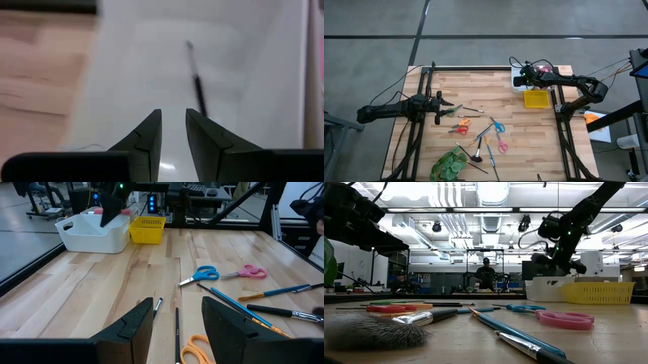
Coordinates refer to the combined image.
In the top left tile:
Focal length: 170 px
Measure the sideways offset of the thin dark brush at (x=196, y=87) from the jaws. Use metres. Answer in a sentence.
=> I need to move sideways to line up with the thin dark brush at (x=196, y=87), and the move is 0.026 m to the right.
What's the depth to the thin dark brush at (x=196, y=87)? Use metres. Answer in a sentence.
=> The camera sees the thin dark brush at (x=196, y=87) at a depth of 0.171 m.
